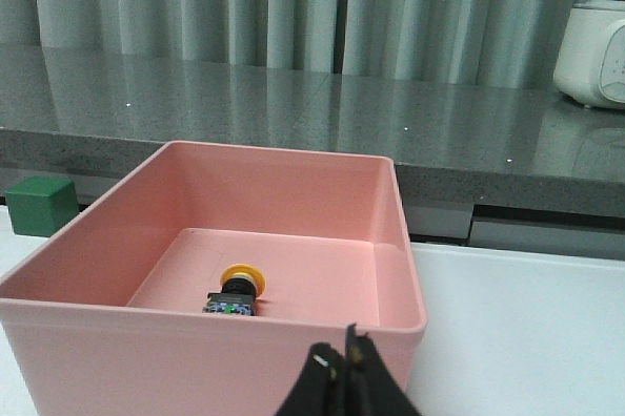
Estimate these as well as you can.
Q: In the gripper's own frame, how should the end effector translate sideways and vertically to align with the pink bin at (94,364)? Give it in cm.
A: 13.8 cm left; 9.6 cm down
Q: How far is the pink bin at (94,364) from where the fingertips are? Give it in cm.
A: 22.5 cm
